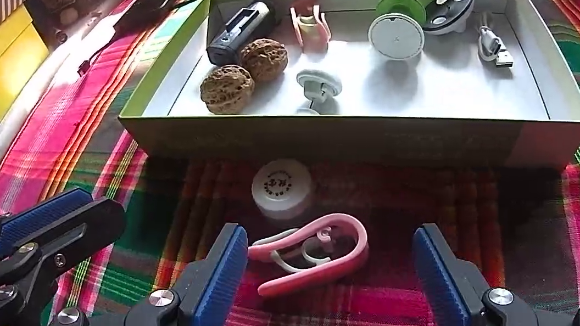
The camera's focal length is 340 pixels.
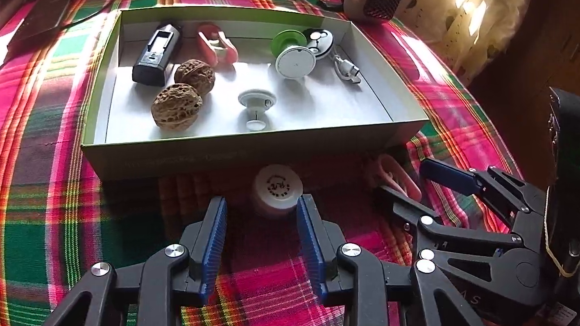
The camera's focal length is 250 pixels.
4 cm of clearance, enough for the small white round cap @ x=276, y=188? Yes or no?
yes
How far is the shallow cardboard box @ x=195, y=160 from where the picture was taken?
13.2 cm
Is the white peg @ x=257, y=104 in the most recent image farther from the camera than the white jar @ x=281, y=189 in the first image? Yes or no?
yes
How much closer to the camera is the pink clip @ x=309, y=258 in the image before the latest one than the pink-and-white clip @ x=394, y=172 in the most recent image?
3.4 cm
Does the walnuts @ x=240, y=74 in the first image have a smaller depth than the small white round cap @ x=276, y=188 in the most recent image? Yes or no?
no
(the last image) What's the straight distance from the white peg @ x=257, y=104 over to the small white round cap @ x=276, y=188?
6.2 cm
